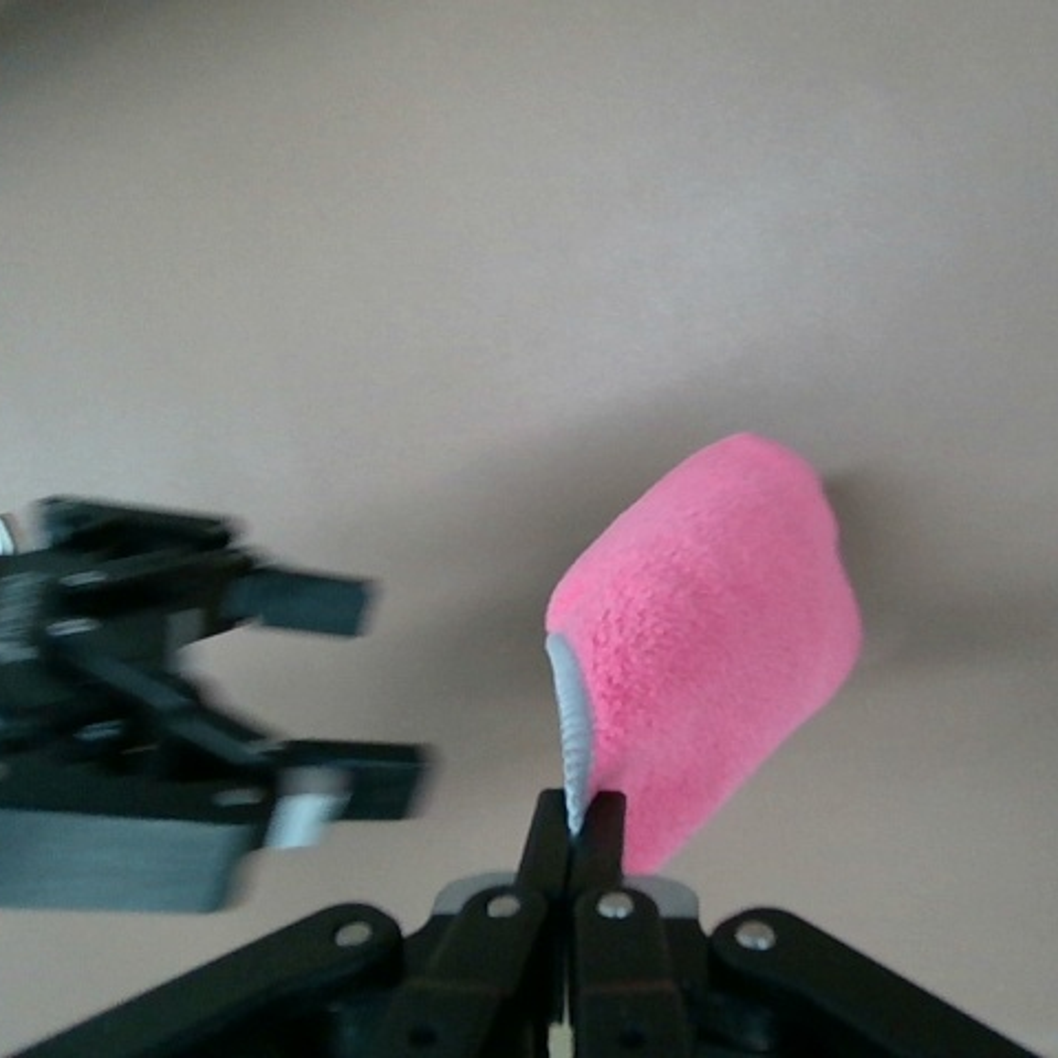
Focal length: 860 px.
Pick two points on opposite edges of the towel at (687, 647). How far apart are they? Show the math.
Actual size: about 6.4 cm
Opposite edges: (589, 548), (782, 742)
Size in the image = sqrt((782 - 589)^2 + (742 - 548)^2) = 274 px
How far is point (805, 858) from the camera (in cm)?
57.0
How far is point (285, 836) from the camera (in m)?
0.291
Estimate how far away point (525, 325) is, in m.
0.565
